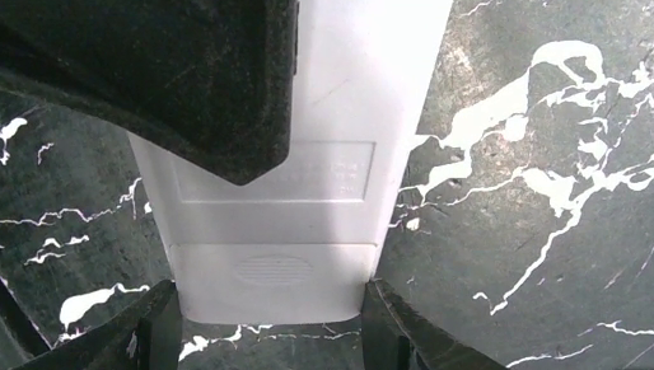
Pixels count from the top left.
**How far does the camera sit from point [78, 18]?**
6.6 centimeters

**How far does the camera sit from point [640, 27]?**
16.6 centimeters

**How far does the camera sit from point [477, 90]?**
17.2 centimeters

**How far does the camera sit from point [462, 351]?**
9.3 centimeters

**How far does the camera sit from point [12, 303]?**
20.2 centimeters

